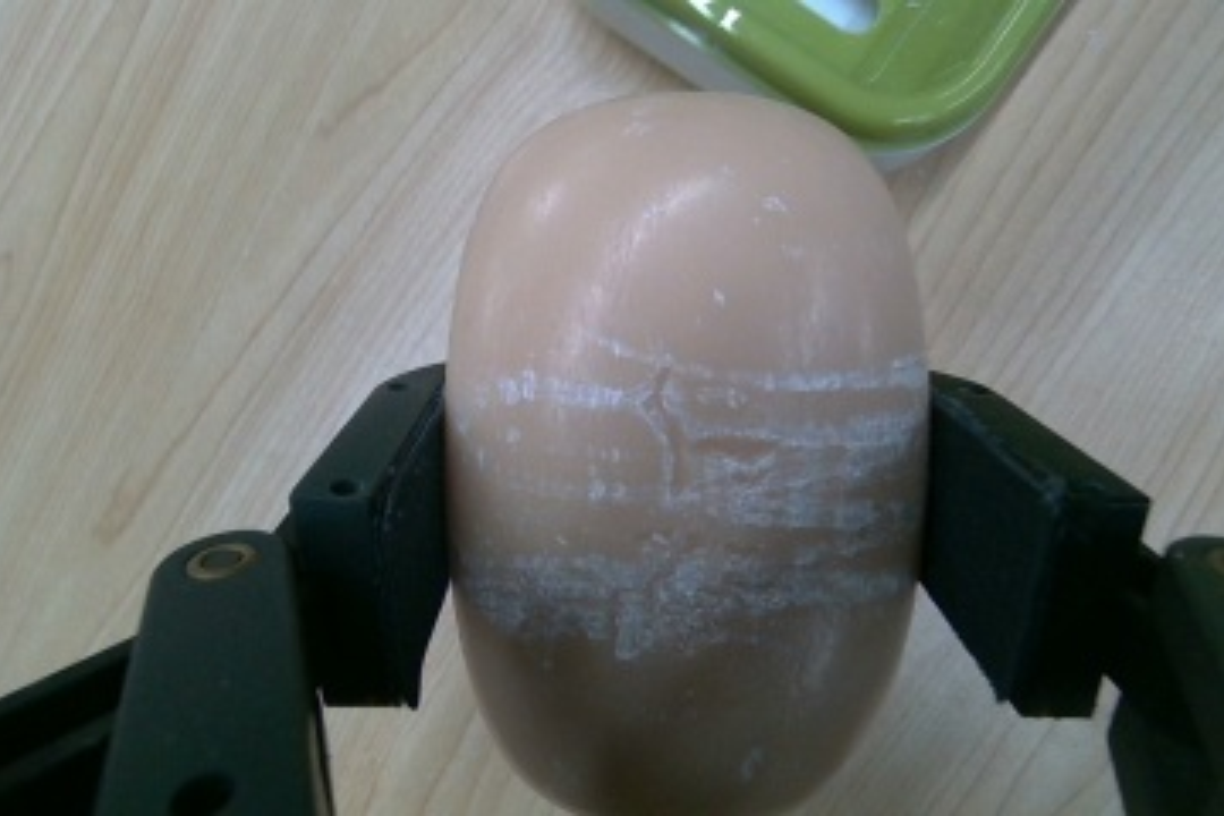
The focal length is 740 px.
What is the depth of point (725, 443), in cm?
7.1
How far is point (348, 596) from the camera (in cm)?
6.8
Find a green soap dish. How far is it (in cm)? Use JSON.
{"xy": [763, 52], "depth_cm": 12.9}
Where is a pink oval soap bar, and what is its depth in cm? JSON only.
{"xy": [688, 365], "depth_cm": 6.9}
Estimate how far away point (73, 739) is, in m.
0.06
